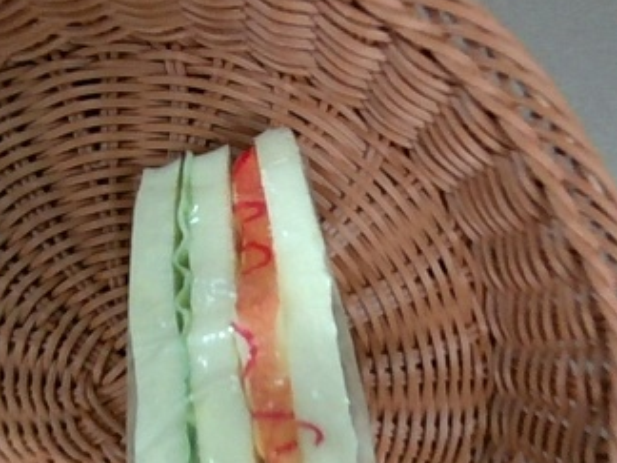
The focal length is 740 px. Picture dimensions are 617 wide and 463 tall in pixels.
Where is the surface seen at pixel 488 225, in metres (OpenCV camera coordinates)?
(0.054, -0.001, 0.219)

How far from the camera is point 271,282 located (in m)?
0.18

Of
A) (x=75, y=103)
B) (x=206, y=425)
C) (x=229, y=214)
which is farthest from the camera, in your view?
(x=75, y=103)

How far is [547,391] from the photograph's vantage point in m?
0.22

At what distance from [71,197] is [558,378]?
15.6 cm

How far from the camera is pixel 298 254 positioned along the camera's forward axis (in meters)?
0.18

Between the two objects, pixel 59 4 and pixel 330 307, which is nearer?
pixel 330 307

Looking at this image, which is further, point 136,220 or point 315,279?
point 136,220

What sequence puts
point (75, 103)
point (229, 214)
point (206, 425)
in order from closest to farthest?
1. point (206, 425)
2. point (229, 214)
3. point (75, 103)

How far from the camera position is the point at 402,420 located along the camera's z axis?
0.24 m

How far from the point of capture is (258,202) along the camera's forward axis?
7.41 inches

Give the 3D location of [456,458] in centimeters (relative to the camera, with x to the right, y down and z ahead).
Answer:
(5.0, 7.7, 24.3)

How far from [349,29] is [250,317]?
7.7cm

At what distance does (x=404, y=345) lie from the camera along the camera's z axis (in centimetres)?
23.3

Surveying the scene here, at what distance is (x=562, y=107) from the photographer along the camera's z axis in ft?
0.60

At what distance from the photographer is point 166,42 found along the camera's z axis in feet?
0.74

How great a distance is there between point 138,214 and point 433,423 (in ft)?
0.38

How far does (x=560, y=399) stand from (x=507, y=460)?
0.116 ft

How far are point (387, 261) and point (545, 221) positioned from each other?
0.05m

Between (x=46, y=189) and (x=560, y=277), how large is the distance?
15.4cm

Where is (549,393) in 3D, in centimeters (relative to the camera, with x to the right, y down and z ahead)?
(7.3, 4.9, 21.7)

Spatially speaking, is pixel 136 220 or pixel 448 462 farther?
pixel 448 462

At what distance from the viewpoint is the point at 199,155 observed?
207 mm
